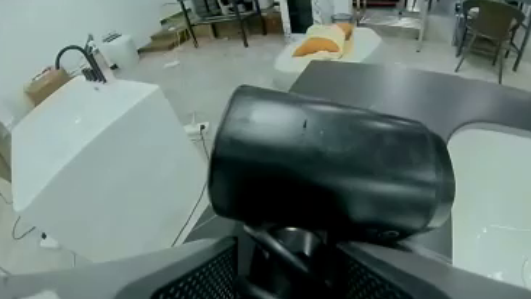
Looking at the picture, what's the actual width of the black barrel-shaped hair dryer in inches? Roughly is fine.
approximately 2 in
